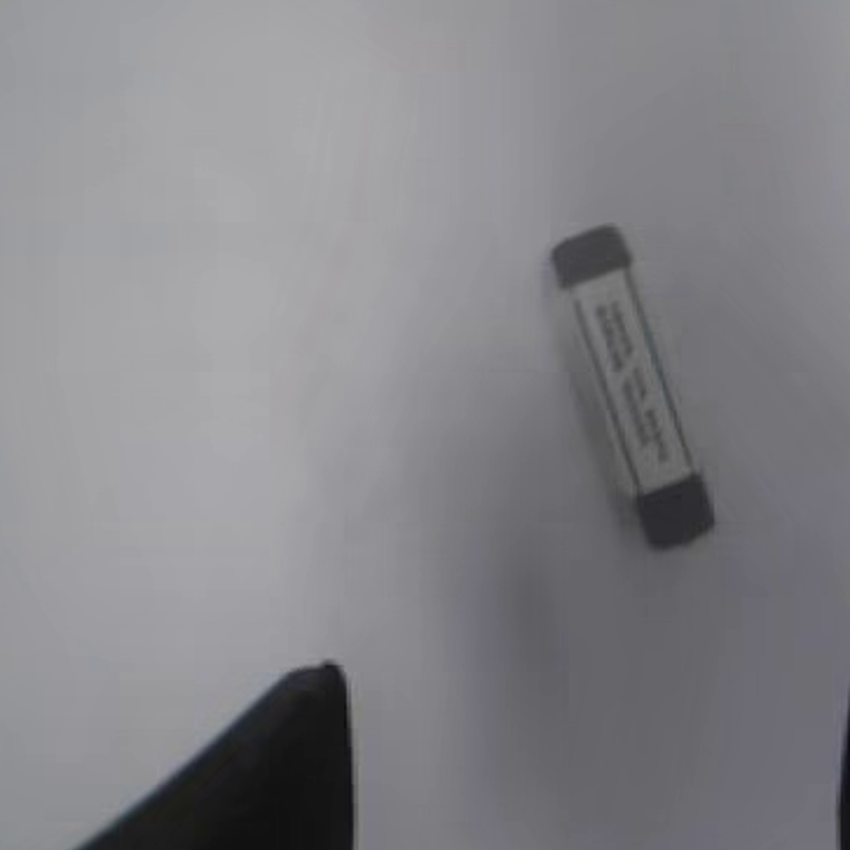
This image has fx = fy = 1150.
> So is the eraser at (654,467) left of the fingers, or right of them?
right
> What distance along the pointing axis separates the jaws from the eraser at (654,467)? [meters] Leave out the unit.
0.119
